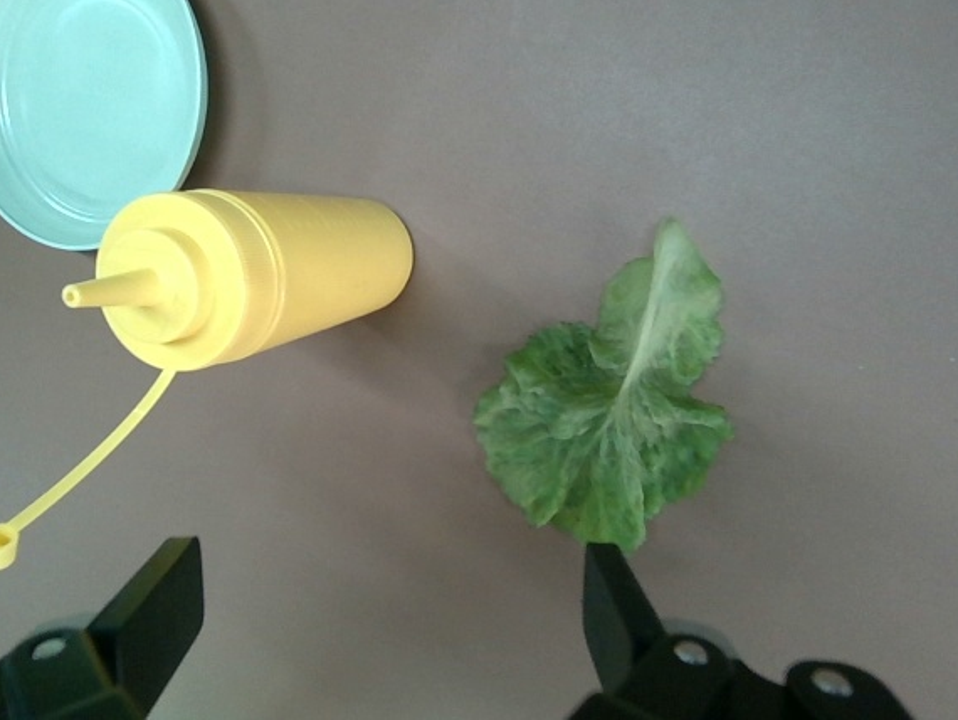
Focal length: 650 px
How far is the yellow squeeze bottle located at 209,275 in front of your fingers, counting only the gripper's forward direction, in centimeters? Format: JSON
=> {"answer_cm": 5.5}
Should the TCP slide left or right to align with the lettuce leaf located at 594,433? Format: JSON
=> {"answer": "right"}
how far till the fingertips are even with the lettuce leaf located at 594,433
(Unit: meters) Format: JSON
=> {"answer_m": 0.165}
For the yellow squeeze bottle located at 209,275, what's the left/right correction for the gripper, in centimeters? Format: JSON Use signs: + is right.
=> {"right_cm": -6.4}
